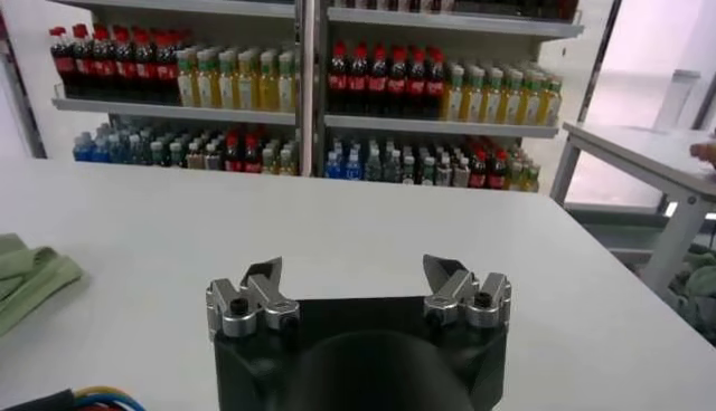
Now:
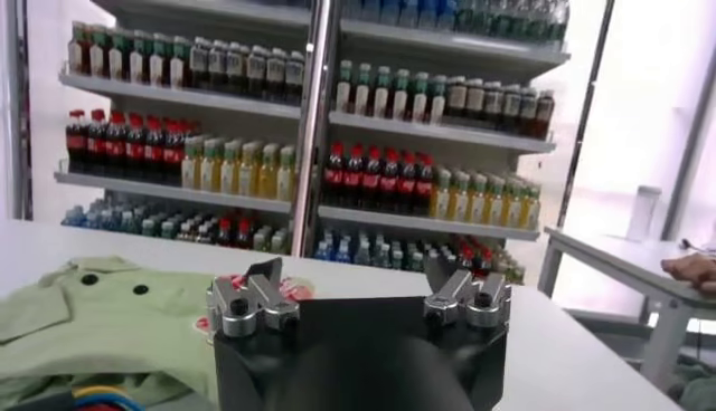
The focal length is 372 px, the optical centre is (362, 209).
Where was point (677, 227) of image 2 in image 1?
[713, 112]
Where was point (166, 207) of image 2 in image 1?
[171, 126]
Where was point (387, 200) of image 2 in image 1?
[396, 104]
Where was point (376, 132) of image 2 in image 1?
[380, 27]
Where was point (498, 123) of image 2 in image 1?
[517, 6]
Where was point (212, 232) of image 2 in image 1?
[220, 150]
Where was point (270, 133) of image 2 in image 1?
[266, 37]
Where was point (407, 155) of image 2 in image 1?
[416, 51]
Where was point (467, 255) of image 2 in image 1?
[480, 157]
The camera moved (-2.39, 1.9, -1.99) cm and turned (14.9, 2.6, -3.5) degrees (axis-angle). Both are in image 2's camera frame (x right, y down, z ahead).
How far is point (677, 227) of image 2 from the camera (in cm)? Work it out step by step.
Match in image 1: (713, 112)
Lens distortion: small
Corrected for the turn = (713, 112) rotated by (-14.9, -2.6, 3.5) degrees = (676, 232)
Shift in y = 232 − 227 = 5 px, too small to triangulate
Depth by eye ≈ 205.3 cm
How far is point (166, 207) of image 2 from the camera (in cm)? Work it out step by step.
Match in image 1: (171, 126)
Lens distortion: small
Corrected for the turn = (171, 126) rotated by (-14.9, -2.6, 3.5) degrees = (157, 211)
Shift in x = 157 − 166 = -9 px, too small to triangulate
Depth by eye ≈ 162.6 cm
